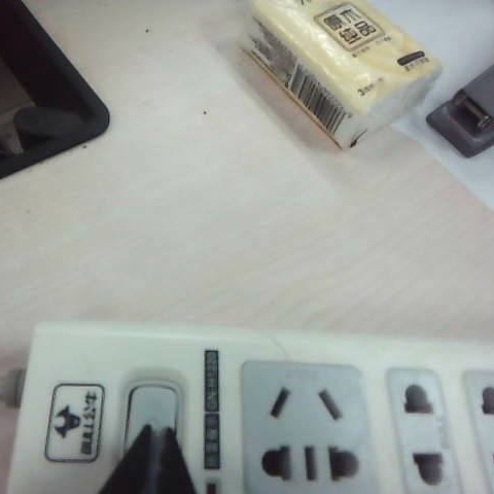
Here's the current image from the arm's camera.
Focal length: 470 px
fingers to the power strip forward along the approach axis (meters)	0.022
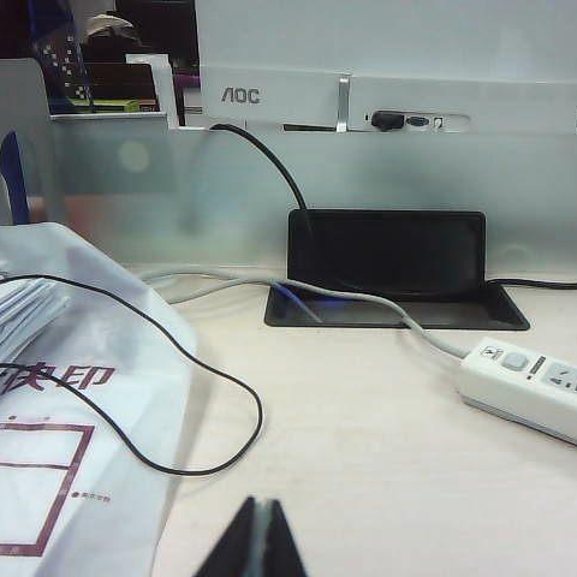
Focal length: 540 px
fingers to the grey button near x=515, y=361 forward along the approach axis (meters)	0.276
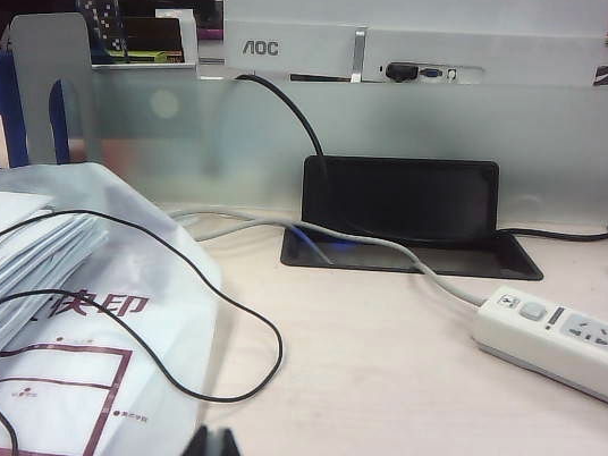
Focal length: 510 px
fingers to the grey button near x=533, y=311 forward along the approach axis (meters)	0.257
